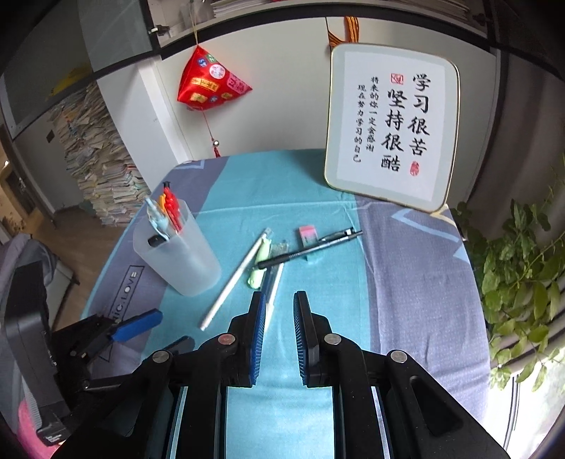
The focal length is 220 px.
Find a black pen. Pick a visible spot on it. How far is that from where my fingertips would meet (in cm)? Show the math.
Where the fingertips would meet: at (282, 301), depth ≈ 12.9 cm
Black pen: at (350, 233), depth ≈ 24.8 cm
Ahead = object depth − fingertip depth = 24.8 − 12.9 = 11.9 cm
Right of the fingertips ≈ 8.1 cm
Down from the fingertips ≈ -4.6 cm
Total distance = √(ahead² + right² + down²) = √(11.9² + 8.1² + (-4.6)²) = 15.1 cm
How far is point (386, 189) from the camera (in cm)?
28.3
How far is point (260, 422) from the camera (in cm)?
14.7
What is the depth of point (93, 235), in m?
1.314
